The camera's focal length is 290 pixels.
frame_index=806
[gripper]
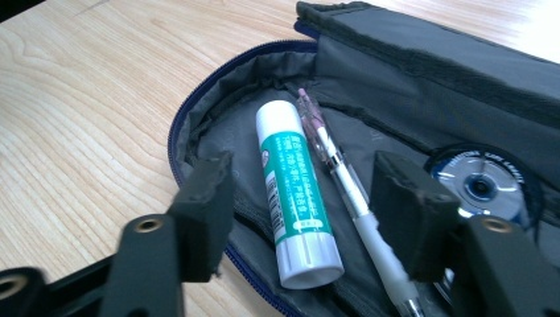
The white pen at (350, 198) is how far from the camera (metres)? About 0.142m
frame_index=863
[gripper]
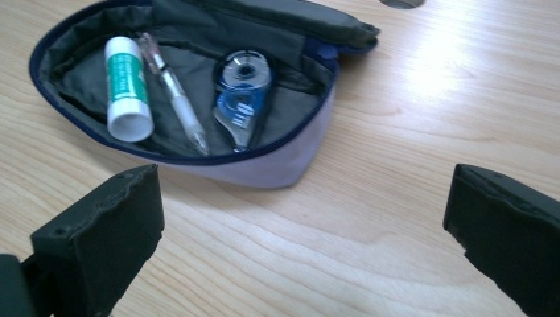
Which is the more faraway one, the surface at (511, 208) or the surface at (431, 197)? The surface at (431, 197)
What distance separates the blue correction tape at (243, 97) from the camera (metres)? About 0.196m
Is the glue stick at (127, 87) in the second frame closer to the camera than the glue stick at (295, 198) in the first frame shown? Nope
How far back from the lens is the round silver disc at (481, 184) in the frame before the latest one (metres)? About 0.130m
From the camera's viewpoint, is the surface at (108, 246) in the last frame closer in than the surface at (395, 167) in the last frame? Yep
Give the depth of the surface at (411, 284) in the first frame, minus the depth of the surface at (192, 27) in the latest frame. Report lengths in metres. -0.126m
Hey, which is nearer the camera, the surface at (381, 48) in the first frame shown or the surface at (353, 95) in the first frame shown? The surface at (381, 48) in the first frame shown
